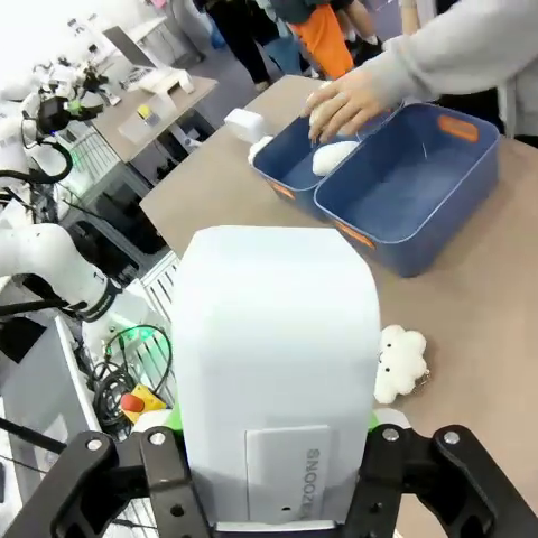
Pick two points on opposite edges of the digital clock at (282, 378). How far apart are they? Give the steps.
Real size ≈ 4.7 cm
Edges: (176, 378), (373, 378)
Size in pixels = 373 - 176 = 197 px
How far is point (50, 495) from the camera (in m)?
0.084
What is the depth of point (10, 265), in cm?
73.4
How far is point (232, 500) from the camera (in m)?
0.103
